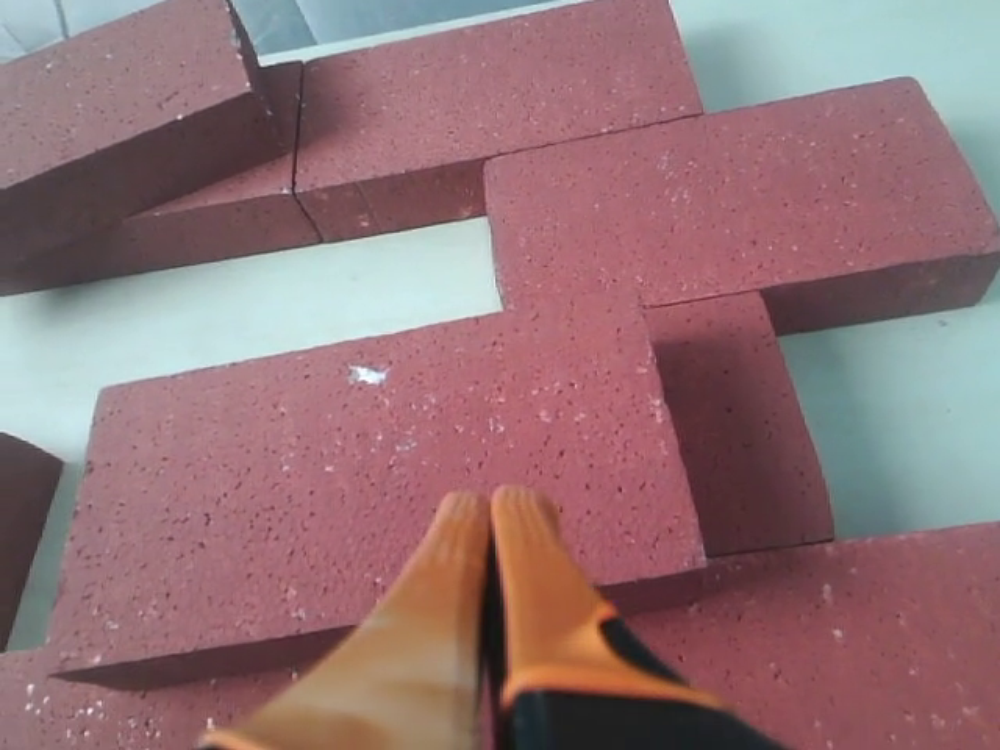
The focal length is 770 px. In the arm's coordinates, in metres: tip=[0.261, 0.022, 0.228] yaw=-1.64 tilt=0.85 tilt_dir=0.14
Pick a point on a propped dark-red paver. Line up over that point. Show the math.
Propped dark-red paver: pixel (377, 453)
Spot straight below the gripper: (604, 659)
Offset right in the image ≈ -0.079 m
Offset up in the image ≈ 0.070 m
Image right, in the arm's axes = (cos(yaw), sin(yaw)) = (cos(-1.64), sin(-1.64)) = (-0.069, -0.998)
Image up, in the arm's axes = (-sin(yaw), cos(yaw)) = (0.998, -0.069)
Move = offset right * image right + offset up * image up = -0.079 * (-0.069, -0.998) + 0.070 * (0.998, -0.069) = (0.075, 0.074) m
Target = tip + move = (0.261, 0.022) + (0.075, 0.074) = (0.336, 0.096) m
Length of the move = sqrt(0.075^2 + 0.074^2) = 0.105 m
Lined up before moving (within 0.02 m)? 0.105 >= 0.02, so no
